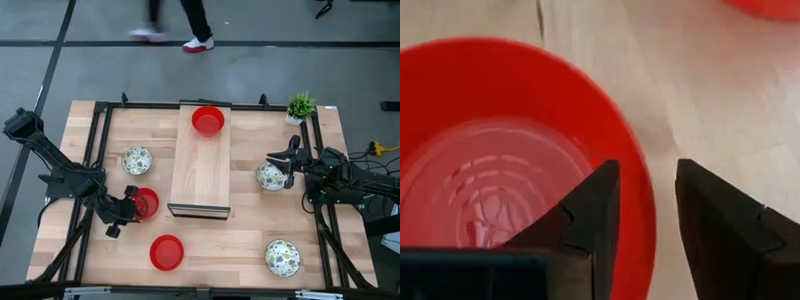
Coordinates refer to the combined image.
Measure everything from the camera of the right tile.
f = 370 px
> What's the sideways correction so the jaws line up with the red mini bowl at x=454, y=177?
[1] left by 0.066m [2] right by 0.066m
[1] left by 0.066m
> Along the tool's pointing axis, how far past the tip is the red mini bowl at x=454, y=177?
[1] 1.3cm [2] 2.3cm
[2] 2.3cm
